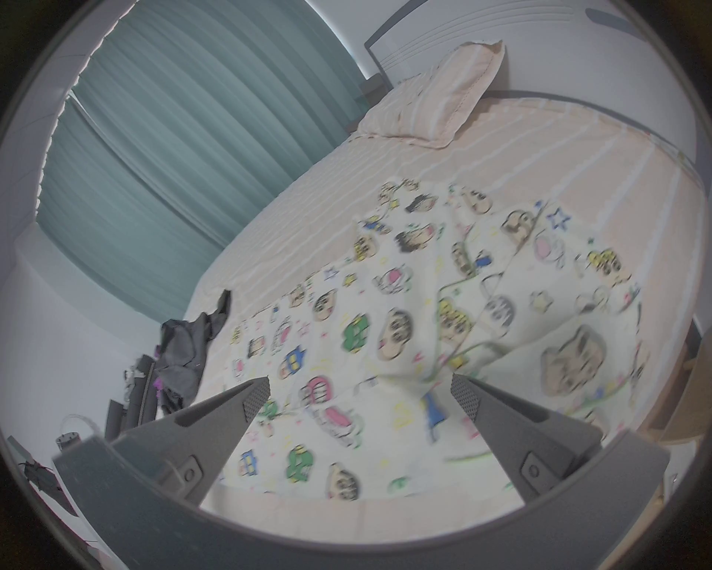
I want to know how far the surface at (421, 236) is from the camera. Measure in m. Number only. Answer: 0.246
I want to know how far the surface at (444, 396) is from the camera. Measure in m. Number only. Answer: 0.119
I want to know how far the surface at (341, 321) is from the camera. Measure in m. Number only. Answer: 0.254
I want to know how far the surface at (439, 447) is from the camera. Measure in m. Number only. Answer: 0.110
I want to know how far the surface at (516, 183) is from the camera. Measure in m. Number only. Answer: 0.212
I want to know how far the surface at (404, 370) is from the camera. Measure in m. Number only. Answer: 0.171
